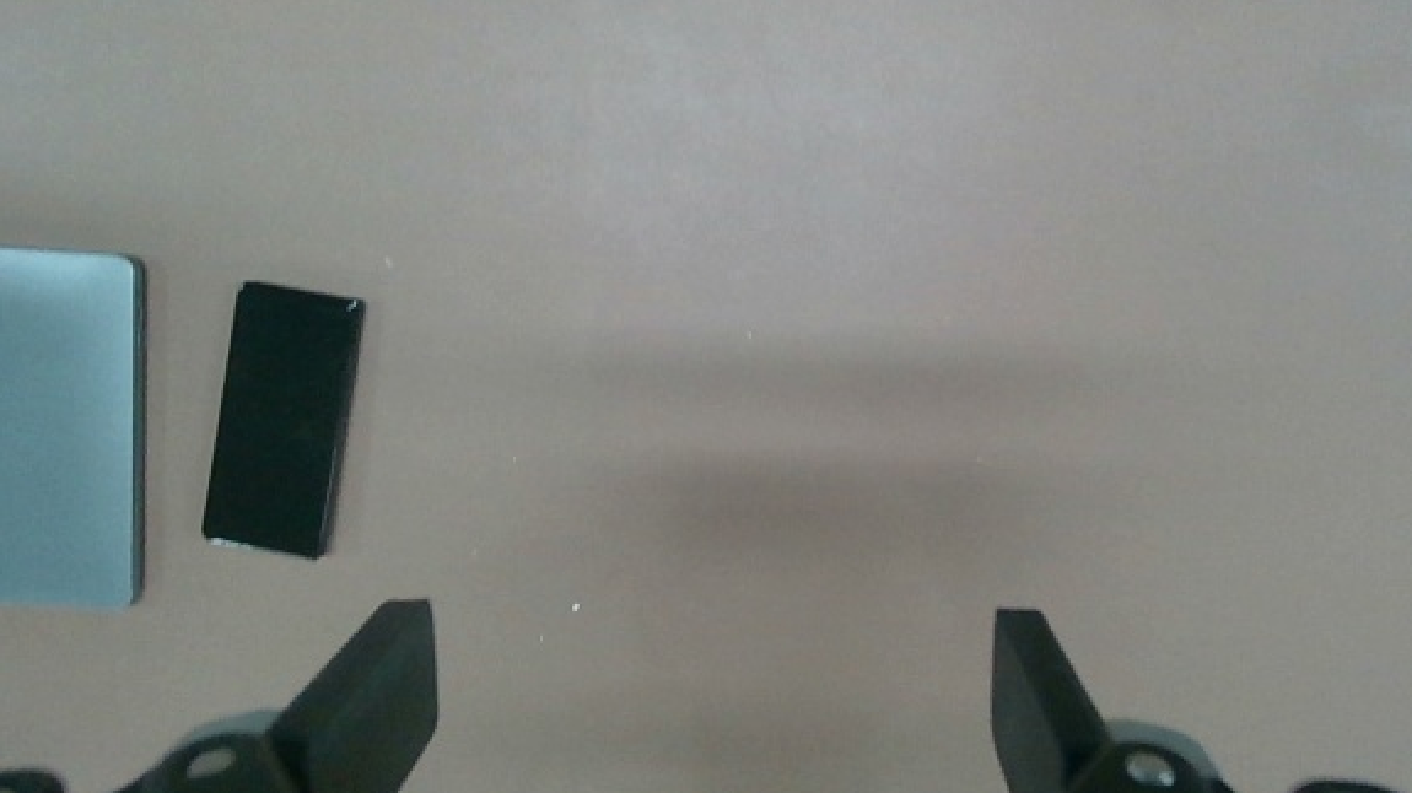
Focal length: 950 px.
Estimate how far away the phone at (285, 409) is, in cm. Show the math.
Real size ≈ 15.5 cm
Endpoints: (265, 547), (303, 290)
Size in the image = √((303 − 265)² + (547 − 290)²) = 260 px
Distance = focal length × real size / size in the image = 950 × 15.5 / 260 = 56.6 cm
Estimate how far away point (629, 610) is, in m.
0.574
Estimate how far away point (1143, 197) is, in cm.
55.5
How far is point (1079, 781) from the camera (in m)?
0.106
